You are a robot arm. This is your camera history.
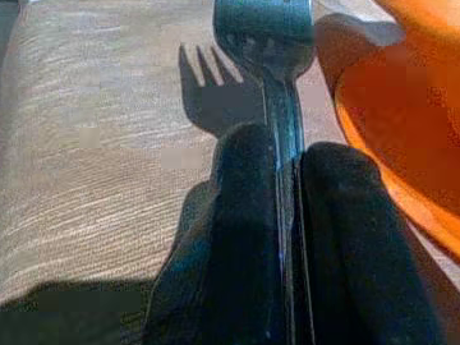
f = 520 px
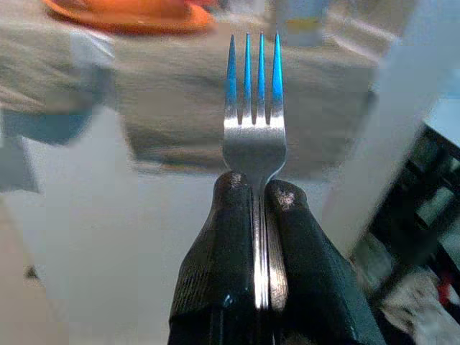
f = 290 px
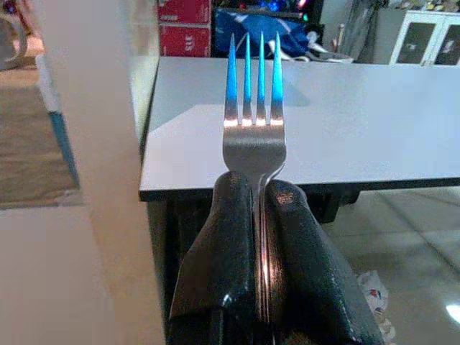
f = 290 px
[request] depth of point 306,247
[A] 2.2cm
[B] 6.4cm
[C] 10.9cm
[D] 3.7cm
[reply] [B]
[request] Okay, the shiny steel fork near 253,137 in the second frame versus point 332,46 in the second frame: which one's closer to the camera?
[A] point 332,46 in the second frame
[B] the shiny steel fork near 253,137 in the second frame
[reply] [B]
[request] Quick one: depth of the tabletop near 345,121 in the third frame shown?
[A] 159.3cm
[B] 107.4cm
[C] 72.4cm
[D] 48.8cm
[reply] [D]
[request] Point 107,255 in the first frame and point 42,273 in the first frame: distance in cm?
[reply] 1.7cm.
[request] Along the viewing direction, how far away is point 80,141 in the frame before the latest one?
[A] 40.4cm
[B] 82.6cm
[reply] [A]
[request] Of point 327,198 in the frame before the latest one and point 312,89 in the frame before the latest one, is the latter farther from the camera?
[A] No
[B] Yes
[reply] [A]
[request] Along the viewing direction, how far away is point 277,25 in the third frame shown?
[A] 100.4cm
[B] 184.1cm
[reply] [A]
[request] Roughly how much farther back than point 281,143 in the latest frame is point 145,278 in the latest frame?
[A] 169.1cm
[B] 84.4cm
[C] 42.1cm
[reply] [C]
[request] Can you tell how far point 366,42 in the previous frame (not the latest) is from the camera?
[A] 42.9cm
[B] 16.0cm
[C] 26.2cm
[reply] [A]
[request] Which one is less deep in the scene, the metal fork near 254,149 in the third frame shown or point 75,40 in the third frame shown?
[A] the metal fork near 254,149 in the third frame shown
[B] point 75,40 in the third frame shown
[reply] [A]
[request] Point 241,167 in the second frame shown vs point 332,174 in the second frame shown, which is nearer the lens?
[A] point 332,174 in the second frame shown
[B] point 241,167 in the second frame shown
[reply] [B]
